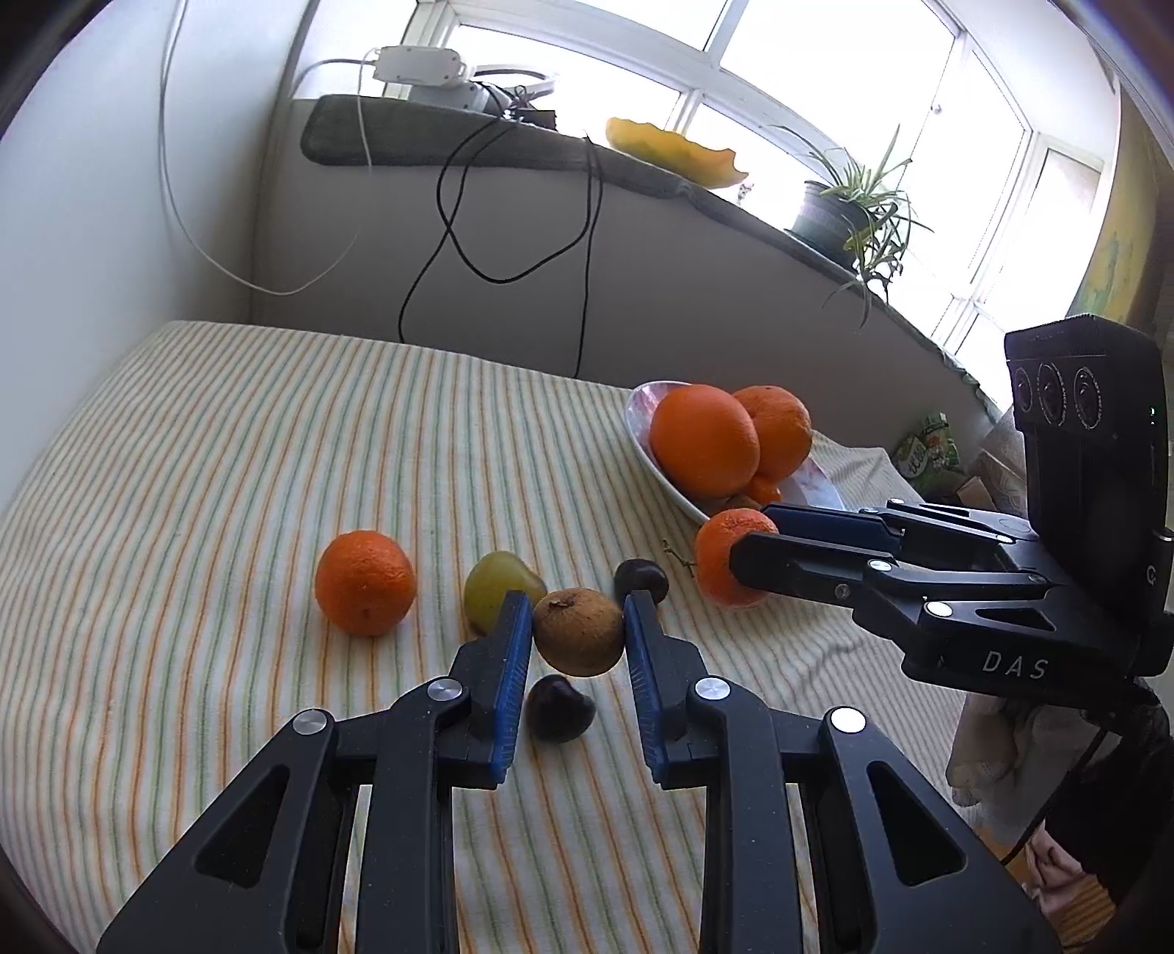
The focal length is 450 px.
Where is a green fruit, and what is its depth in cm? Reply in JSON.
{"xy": [499, 571], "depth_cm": 16.7}
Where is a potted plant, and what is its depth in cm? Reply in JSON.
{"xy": [853, 216], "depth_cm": 45.5}
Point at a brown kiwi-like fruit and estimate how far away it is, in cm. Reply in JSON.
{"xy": [577, 624], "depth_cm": 11.4}
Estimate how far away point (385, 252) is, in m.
0.41
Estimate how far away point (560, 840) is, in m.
0.12
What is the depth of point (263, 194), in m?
0.33
